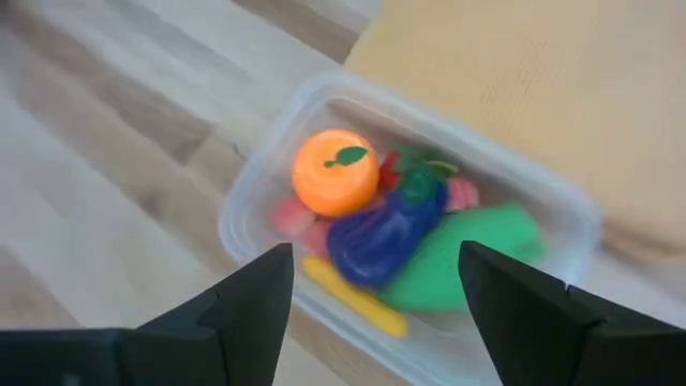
Query: How far is the red strawberry at 294,218 displaced sideways from the gripper fingers? Give it in cm. No need to be exact.
Result: left 4 centimetres
Query: How far is the tupperware displaced sideways from the gripper fingers? Give it in cm. No need to be exact.
Result: right 5 centimetres
Query: Robot, how far forward along the gripper's axis is the tupperware from your fingertips? Give it in cm. No need to be exact.
Result: around 7 centimetres
